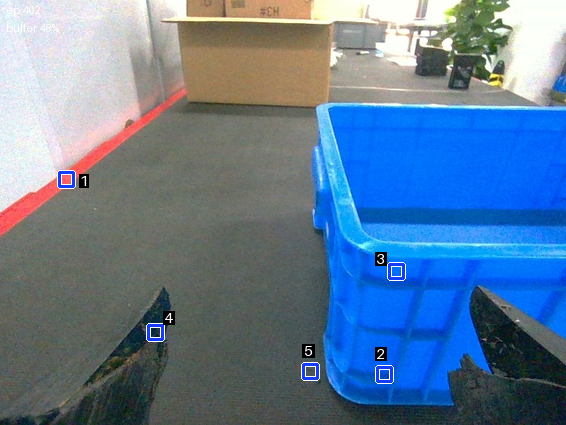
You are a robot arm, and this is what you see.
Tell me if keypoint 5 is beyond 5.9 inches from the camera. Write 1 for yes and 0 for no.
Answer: 1
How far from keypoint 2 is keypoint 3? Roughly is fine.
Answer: I'd say 4 inches.
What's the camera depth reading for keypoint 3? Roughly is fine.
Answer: Its depth is about 9 inches.
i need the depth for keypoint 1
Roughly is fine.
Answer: Maybe 26 inches.
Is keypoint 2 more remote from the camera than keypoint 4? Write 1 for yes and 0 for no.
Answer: 1
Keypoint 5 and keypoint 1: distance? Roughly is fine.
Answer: Approximately 24 inches.
